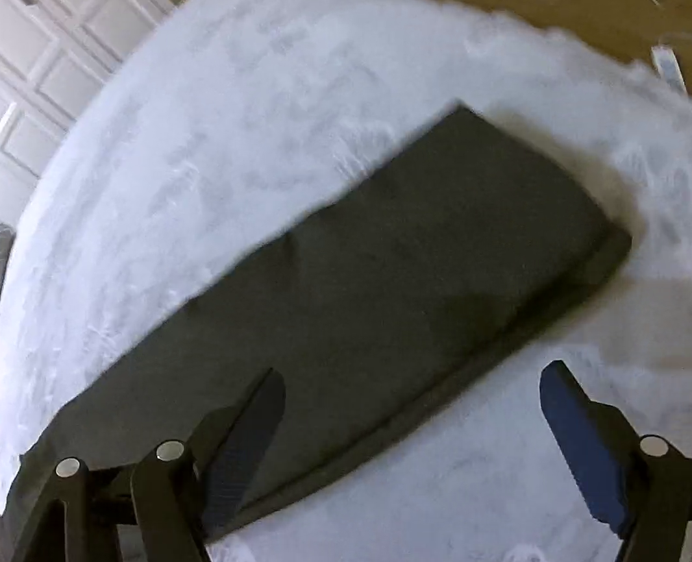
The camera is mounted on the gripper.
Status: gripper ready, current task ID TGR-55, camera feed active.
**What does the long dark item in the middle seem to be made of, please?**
It seems to be made of fabric.

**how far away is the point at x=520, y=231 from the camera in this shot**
0.151 metres

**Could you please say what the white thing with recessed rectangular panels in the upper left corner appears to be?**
It appears to be a panelled door.

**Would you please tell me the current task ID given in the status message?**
The task ID is TGR-55.

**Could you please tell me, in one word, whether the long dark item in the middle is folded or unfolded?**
Folded

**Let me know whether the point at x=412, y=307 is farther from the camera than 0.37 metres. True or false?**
false

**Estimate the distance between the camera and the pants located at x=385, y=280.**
0.178 metres

